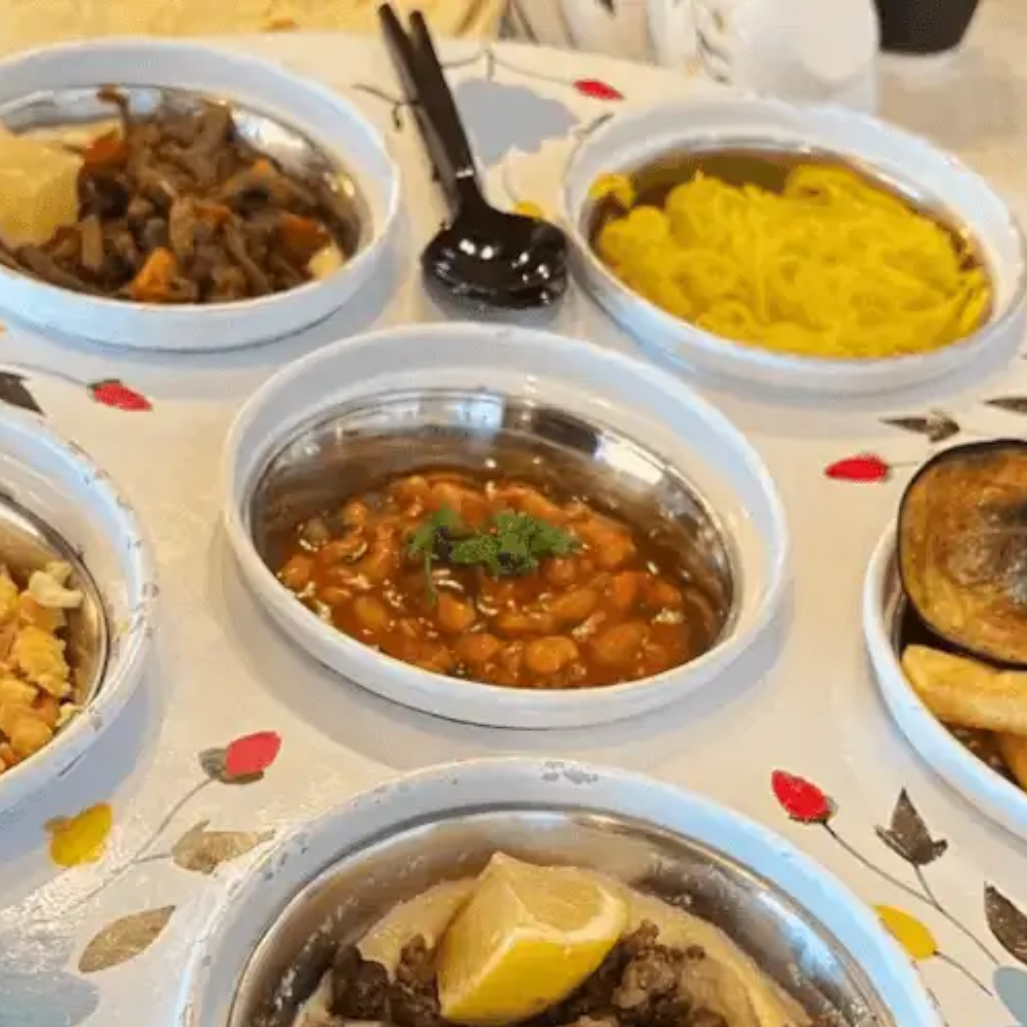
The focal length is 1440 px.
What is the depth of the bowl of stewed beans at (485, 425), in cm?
41.5
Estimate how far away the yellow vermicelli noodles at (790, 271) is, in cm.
48.8
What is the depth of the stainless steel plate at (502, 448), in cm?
44.1
